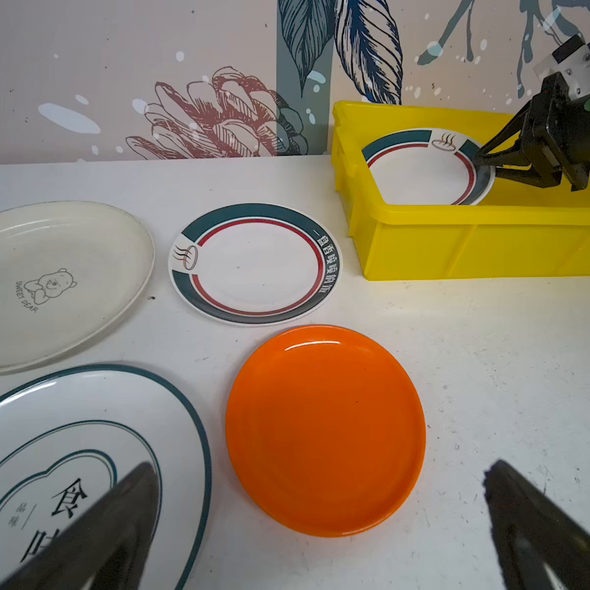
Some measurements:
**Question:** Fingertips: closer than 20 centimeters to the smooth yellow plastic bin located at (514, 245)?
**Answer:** No

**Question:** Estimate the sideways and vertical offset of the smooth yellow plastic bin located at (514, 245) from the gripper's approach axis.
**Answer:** 21.2 centimeters to the right and 3.3 centimeters down

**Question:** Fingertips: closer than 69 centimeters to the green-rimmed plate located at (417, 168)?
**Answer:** Yes

